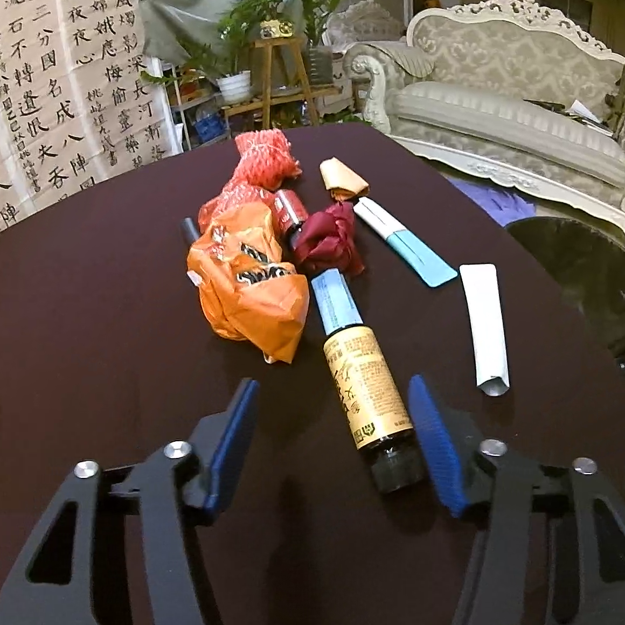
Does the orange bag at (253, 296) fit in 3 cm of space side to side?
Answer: No.
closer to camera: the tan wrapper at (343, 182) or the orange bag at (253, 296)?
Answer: The orange bag.
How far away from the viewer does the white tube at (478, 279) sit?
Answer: About 18.7 cm.
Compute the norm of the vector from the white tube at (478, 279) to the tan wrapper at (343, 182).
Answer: About 12.8 cm.
